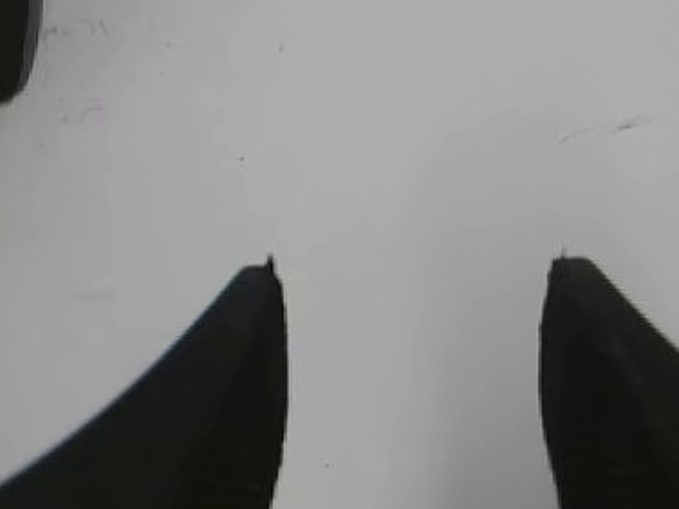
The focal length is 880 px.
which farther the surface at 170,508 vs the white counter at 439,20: the white counter at 439,20
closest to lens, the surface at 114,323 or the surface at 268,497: the surface at 268,497
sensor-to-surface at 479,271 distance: 35.5 centimetres
